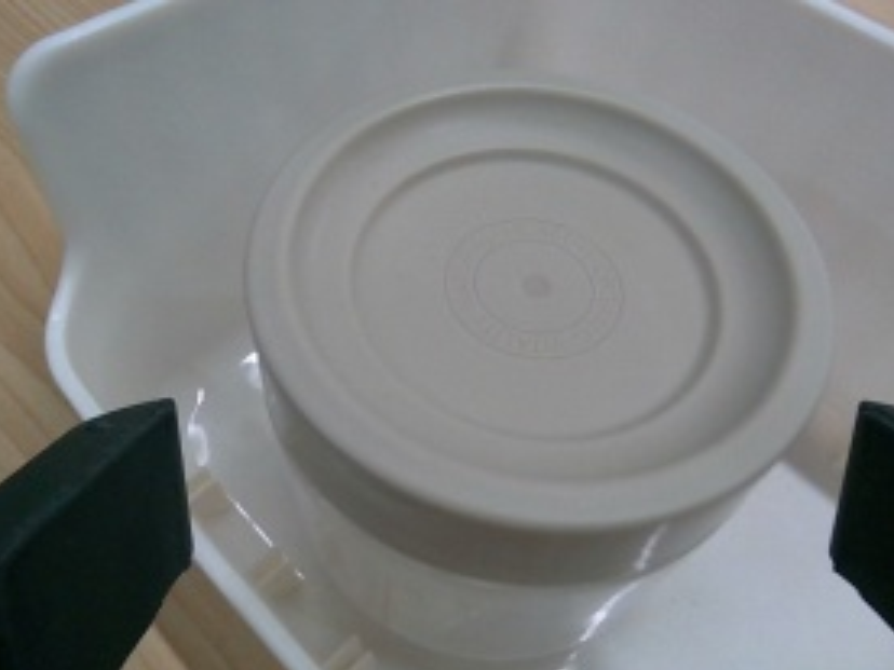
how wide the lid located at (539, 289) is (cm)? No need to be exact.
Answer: About 7 centimetres across.
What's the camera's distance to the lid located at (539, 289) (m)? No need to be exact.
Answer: 0.10 metres or so.
